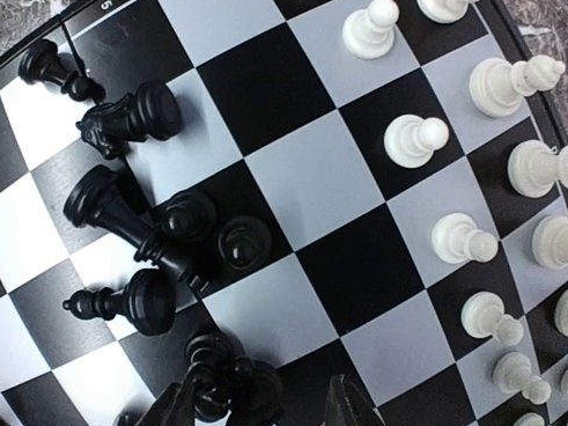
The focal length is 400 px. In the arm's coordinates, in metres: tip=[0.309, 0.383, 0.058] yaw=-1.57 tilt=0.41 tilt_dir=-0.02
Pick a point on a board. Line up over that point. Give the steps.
Board: pixel (300, 177)
Going straight down, the gripper lands at: (259, 374)
Error right in the image ≈ 0.012 m
Error up in the image ≈ 0.057 m
Image right, in the arm's axes = (cos(yaw), sin(yaw)) = (cos(-1.57), sin(-1.57)) = (0.001, -1.000)
Image up, in the arm's axes = (-sin(yaw), cos(yaw)) = (1.000, 0.001)
Move = error right × image right + error up × image up = 0.012 × (0.001, -1.000) + 0.057 × (1.000, 0.001) = (0.057, -0.012) m
Goal = tip + move = (0.309, 0.383) + (0.057, -0.012) = (0.366, 0.371) m
Length of the move = √(0.057² + (-0.012)²) = 0.058 m
Lined up before the move (within 0.02 m)? 0.058 ≥ 0.02, so no
